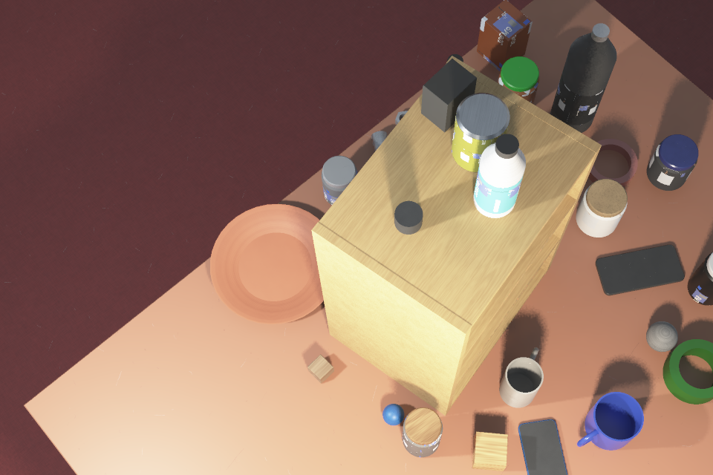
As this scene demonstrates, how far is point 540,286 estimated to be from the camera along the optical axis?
6.473 feet

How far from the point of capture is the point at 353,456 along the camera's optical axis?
185.9cm

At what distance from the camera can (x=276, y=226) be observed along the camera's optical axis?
2.027 m

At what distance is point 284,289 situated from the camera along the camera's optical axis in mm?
1980

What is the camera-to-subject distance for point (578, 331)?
76.27 inches

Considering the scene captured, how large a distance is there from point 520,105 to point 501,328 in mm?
539

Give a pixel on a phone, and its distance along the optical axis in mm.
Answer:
(639, 269), 1972 mm

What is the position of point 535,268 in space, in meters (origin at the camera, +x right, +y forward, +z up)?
(0.314, 1.794, -0.054)

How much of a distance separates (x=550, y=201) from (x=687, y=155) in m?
0.604

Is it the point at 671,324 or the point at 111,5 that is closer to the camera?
the point at 671,324

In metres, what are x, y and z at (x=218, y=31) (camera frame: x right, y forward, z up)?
(-0.402, 2.987, 0.601)

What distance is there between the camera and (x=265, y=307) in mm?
1962

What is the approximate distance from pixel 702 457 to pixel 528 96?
0.763 metres

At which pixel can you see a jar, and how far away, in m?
(422,432), 1.751 m

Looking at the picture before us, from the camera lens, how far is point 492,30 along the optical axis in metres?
2.063

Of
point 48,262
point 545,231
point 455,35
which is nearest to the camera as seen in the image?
point 545,231

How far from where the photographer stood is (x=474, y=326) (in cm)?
158.2

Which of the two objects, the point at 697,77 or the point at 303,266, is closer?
the point at 303,266

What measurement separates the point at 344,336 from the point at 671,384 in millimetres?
601
